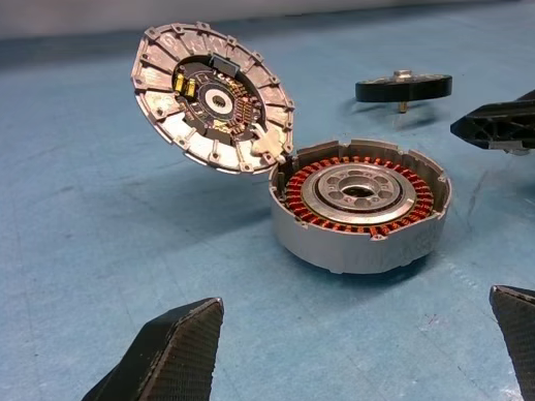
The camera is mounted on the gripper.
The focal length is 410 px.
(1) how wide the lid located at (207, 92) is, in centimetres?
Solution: About 9.0cm.
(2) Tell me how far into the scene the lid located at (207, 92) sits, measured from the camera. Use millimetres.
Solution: Looks like 215mm.
